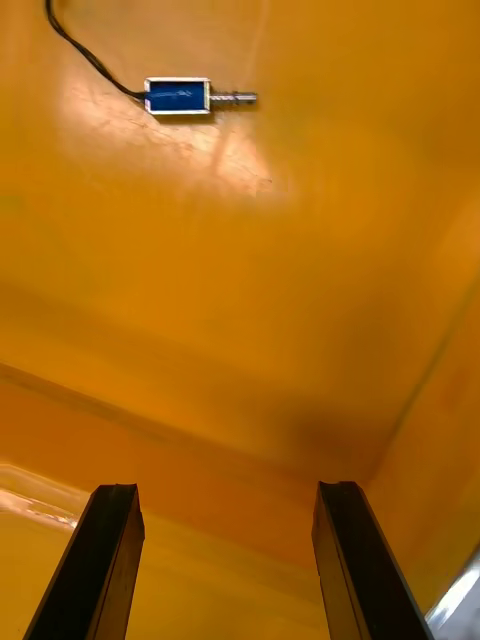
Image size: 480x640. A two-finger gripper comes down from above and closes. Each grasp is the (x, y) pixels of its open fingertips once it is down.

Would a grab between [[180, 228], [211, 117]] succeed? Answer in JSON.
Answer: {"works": false, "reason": "finger_hits_object"}

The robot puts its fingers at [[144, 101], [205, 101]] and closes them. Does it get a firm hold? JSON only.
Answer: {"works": false, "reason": "too_narrow"}

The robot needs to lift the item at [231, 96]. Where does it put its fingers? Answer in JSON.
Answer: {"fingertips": [[186, 58], [187, 141]]}

